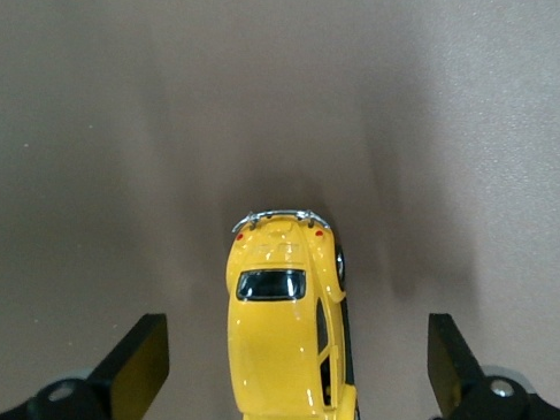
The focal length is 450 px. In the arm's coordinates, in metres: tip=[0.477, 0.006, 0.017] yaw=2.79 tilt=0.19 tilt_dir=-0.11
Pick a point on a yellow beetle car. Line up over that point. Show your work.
Yellow beetle car: at (286, 326)
Spot straight below the gripper: (298, 323)
Gap right in the image ≈ -0.003 m
Gap up in the image ≈ 0.001 m
Image right, in the arm's axes = (cos(yaw), sin(yaw)) = (cos(2.79), sin(2.79)) = (-0.939, 0.344)
Image up, in the arm's axes = (-sin(yaw), cos(yaw)) = (-0.344, -0.939)
Move = gap right * image right + gap up * image up = -0.003 * (-0.939, 0.344) + 0.001 * (-0.344, -0.939) = (0.002, -0.002) m
Goal = tip + move = (0.477, 0.006) + (0.002, -0.002) = (0.479, 0.004) m
Distance to move = sqrt(0.002^2 + (-0.002)^2) = 0.003 m
Lined up to begin with (within 0.02 m)? 0.003 < 0.02, so yes
